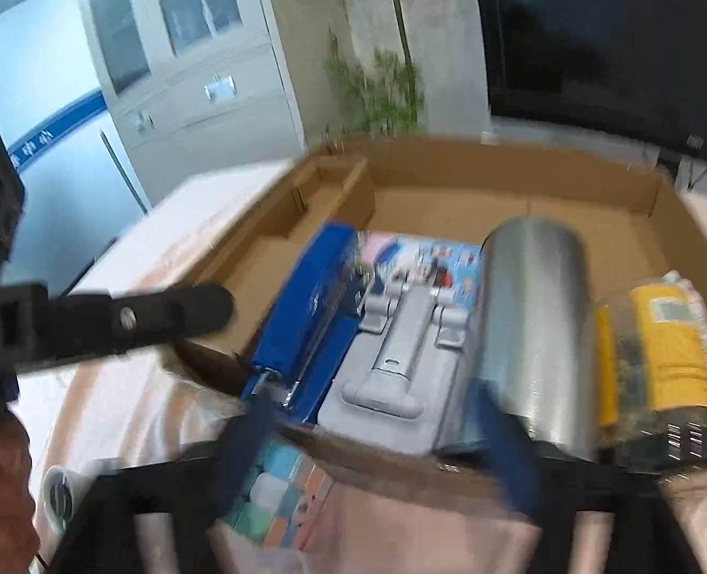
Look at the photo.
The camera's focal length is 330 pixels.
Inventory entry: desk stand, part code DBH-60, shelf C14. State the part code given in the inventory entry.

DBH-60

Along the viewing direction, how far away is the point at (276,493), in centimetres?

about 14.1 cm

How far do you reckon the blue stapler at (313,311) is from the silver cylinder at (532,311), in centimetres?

about 12.7 cm

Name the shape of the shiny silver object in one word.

Cylinder

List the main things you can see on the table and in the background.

There is a cardboard box holding a blue stapler, a grey folding stand, a silver container and a yellow-labelled container, with a pastel-coloured item in front and a cabinet and a plant behind.

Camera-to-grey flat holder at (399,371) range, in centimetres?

about 18.5 cm

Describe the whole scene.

An open cardboard box sits on a table with a light cloth, holding several household and office items side by side. Dark gripper parts show blurred in the foreground. A pale cabinet, a green plant and a dark screen-like panel are in the background.

